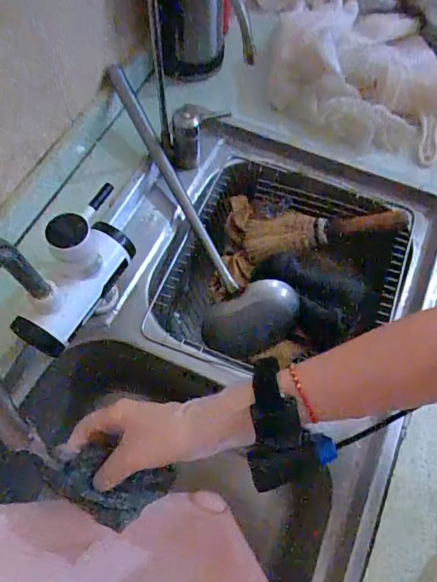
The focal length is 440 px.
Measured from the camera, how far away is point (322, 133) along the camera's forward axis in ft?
2.168

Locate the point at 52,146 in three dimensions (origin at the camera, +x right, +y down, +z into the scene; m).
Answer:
(-0.217, -0.188, 0.579)

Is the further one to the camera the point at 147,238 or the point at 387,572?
the point at 147,238

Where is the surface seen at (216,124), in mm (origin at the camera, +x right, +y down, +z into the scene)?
(-2, -237, 630)

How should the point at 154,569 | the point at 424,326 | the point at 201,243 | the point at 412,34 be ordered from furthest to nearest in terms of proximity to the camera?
1. the point at 412,34
2. the point at 201,243
3. the point at 154,569
4. the point at 424,326

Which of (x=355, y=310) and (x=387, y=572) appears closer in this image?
(x=387, y=572)

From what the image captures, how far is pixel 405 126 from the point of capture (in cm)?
61.8

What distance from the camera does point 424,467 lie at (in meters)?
0.453

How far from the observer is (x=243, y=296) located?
1.900 ft

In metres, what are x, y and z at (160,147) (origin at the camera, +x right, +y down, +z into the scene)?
(-0.077, -0.192, 0.595)

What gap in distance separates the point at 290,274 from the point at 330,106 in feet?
0.811

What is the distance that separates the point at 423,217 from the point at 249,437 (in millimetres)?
420

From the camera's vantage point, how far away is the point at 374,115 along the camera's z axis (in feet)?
1.978

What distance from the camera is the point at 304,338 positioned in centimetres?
60.8

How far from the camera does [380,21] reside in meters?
0.710

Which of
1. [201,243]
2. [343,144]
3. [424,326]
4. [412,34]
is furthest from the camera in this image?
[412,34]

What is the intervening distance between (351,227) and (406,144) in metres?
0.144

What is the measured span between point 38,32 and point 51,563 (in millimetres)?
558

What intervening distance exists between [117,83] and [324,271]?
1.242 feet

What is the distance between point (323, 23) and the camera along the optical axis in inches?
26.21

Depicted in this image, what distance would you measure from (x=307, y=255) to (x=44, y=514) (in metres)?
0.442

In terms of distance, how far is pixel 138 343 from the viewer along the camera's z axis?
0.527m

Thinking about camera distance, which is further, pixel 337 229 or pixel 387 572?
pixel 337 229
